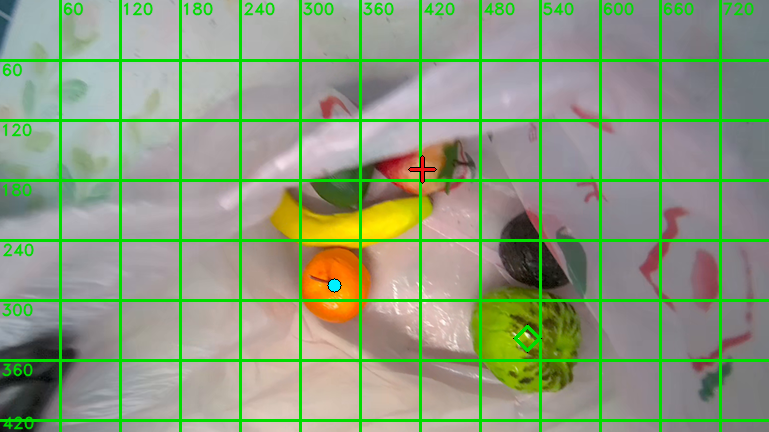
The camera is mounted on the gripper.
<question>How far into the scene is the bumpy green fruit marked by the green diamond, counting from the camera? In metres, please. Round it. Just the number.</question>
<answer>0.23</answer>
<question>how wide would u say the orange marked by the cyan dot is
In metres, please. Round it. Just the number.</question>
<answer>0.06</answer>
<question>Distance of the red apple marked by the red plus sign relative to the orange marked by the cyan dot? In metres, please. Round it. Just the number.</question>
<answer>0.11</answer>
